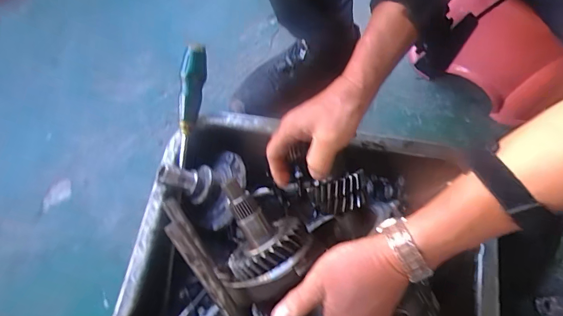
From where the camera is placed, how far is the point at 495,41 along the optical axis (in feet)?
1.781

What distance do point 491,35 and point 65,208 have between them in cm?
68.8

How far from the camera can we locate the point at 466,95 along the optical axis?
2.195 feet

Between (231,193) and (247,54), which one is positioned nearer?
(231,193)

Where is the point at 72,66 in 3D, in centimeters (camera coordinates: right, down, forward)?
(-42.9, -18.8, 78.9)

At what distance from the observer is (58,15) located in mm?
831

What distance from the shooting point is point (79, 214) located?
60.0cm

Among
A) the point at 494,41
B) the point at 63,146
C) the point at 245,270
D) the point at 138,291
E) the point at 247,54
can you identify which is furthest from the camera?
the point at 247,54

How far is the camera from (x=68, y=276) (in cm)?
56.3

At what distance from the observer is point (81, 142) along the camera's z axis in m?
0.647

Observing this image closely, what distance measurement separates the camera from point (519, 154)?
285 millimetres

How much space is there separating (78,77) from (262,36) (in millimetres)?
387

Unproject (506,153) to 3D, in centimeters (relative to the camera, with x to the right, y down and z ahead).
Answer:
(17.2, -0.3, 29.3)

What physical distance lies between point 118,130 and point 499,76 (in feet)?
2.051

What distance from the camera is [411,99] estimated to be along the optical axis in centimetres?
66.8

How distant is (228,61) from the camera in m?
0.705

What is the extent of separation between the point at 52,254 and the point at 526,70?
2.482ft

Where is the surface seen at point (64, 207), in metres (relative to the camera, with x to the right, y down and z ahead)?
(-0.344, 0.078, 0.611)

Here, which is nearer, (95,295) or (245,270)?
(245,270)

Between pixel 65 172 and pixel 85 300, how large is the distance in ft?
0.678

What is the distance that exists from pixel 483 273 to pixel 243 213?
0.299 m

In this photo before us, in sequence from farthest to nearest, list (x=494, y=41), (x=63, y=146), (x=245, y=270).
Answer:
(x=63, y=146), (x=494, y=41), (x=245, y=270)

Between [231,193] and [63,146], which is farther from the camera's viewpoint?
[63,146]
